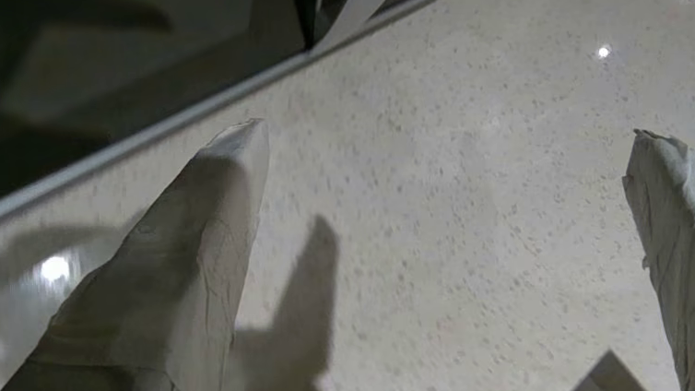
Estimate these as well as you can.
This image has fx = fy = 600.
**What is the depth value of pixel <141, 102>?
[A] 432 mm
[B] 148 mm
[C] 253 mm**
[C]

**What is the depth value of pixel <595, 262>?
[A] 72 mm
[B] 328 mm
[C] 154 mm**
[B]

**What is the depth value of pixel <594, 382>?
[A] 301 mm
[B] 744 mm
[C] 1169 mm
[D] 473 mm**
[A]

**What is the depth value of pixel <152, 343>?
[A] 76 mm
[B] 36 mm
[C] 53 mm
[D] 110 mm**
[A]

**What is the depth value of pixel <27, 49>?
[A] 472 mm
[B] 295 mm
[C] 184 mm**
[C]

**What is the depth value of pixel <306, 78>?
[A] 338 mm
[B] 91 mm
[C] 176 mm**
[A]

